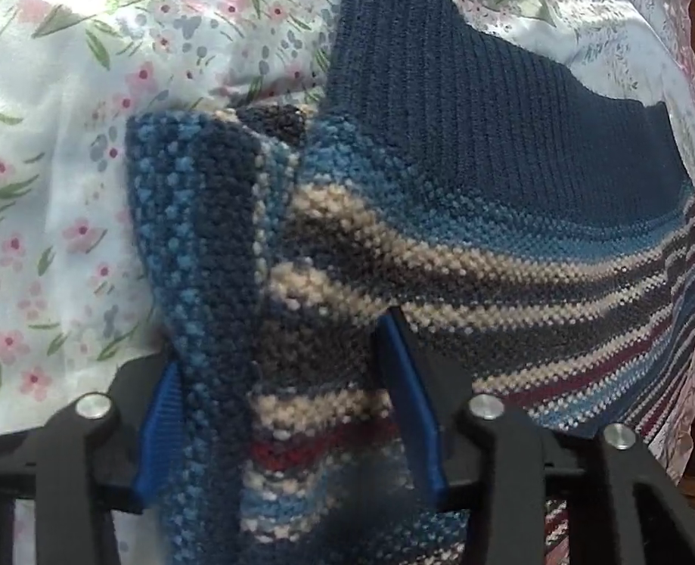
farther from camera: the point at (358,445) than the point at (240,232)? yes
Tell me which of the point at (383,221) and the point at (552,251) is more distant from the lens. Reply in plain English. The point at (552,251), it's more distant.
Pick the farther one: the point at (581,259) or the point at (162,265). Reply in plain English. The farther one is the point at (581,259).
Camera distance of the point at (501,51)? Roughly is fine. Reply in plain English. Approximately 172 millimetres.
